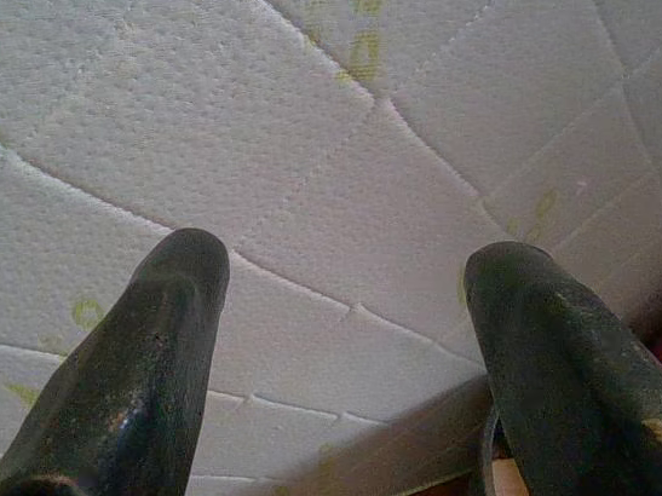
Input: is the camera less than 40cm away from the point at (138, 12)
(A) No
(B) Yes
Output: B
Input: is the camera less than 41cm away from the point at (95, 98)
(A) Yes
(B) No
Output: A
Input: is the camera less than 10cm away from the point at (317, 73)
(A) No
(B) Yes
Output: A
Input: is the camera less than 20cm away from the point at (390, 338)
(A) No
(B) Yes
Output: A
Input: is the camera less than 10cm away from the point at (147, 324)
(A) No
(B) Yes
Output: B
